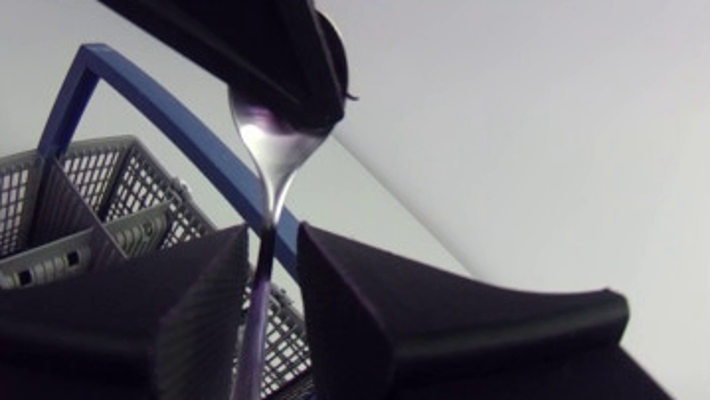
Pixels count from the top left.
The distance between the camera and the upright blue handle at pixel (91, 80) comes out to 20.4 cm.
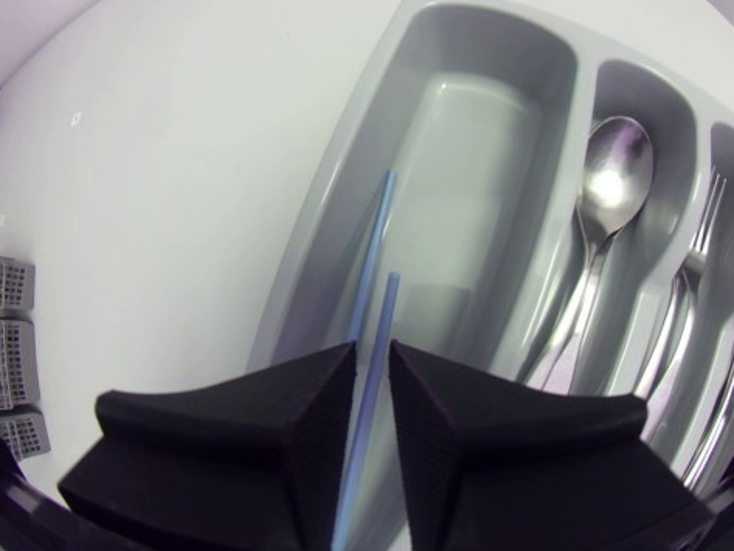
The distance between the camera and the metal spoon at pixel (612, 163) comes out to 13.0 cm.
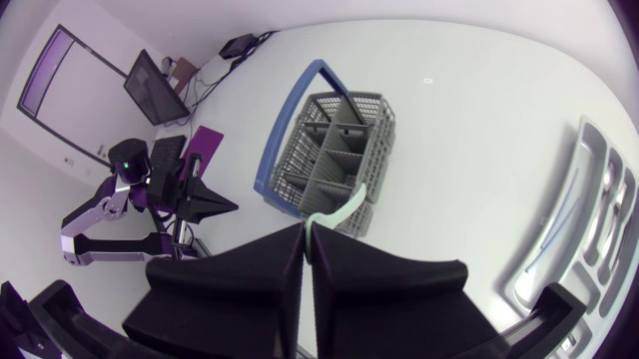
The distance between the camera and pixel (340, 193) comes out to 33.7 cm.
